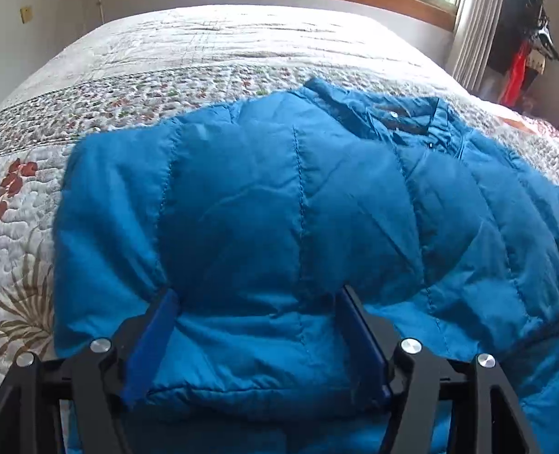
Report the depth value at point (331,193). No need to be exact.
Answer: 0.13 meters
Locate a blue puffer jacket with one point.
Answer: (300,205)
From where this photo was taken, how far away is point (257,275)? No need to be exact.
Answer: 0.11 meters
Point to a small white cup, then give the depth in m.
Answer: not in the image
